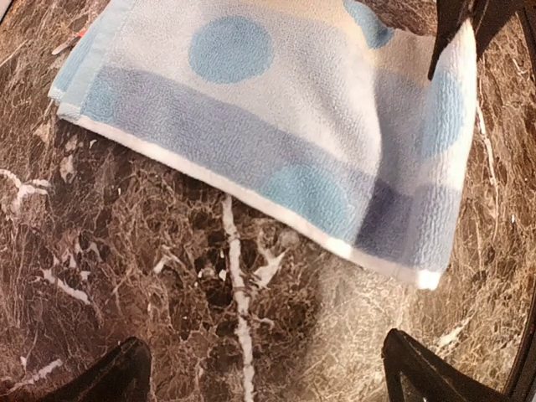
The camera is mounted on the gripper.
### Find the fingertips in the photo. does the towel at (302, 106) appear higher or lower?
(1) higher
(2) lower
1

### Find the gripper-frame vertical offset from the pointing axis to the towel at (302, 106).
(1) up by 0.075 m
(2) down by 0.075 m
1

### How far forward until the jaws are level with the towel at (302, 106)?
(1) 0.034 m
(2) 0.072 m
2

